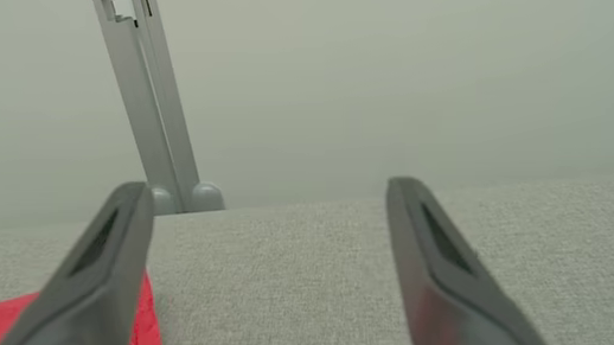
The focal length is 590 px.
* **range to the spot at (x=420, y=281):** 3.6 in.
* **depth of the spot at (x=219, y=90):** 27.8 in.
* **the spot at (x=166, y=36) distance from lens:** 26.7 in.
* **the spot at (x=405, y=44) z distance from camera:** 26.3 in.
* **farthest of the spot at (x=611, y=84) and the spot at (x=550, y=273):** The spot at (x=611, y=84).
